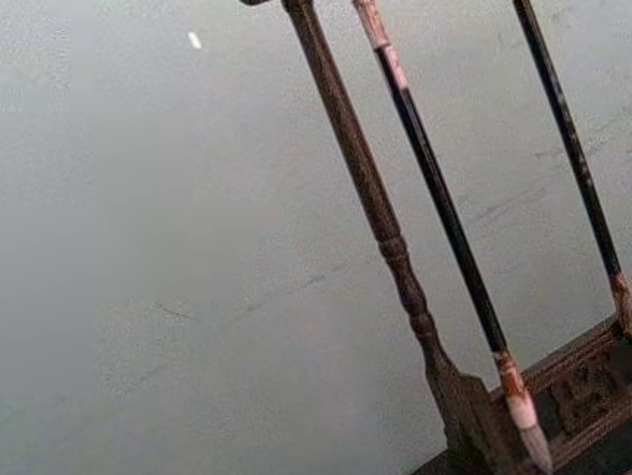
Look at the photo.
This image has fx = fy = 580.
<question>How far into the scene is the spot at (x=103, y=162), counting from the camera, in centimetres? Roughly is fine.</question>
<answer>38 centimetres</answer>
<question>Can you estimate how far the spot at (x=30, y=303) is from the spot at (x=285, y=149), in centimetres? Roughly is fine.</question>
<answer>19 centimetres</answer>
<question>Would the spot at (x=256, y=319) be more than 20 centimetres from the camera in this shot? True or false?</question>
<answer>true</answer>
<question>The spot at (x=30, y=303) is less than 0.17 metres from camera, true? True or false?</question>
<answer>false</answer>
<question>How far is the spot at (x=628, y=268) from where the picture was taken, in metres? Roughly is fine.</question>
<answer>0.48 metres</answer>
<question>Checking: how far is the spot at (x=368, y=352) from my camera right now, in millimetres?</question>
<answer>436 millimetres</answer>
